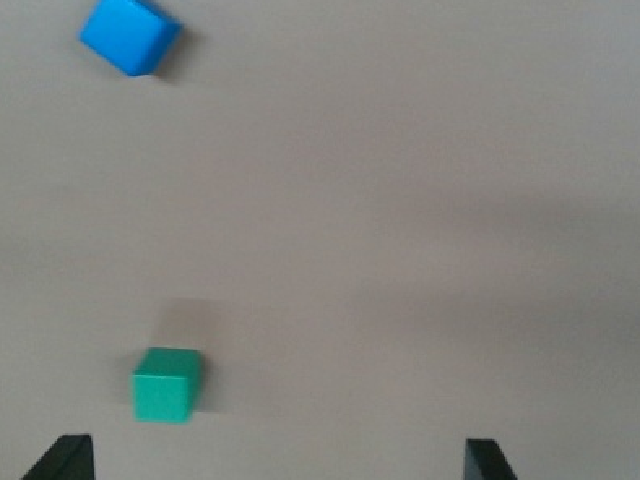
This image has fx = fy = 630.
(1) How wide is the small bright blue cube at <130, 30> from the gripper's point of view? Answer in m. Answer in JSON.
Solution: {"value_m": 0.059}
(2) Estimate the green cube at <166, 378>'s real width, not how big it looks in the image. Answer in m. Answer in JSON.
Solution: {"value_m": 0.059}
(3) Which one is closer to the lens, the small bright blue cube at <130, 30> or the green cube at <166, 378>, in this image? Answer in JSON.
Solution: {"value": "small bright blue cube"}
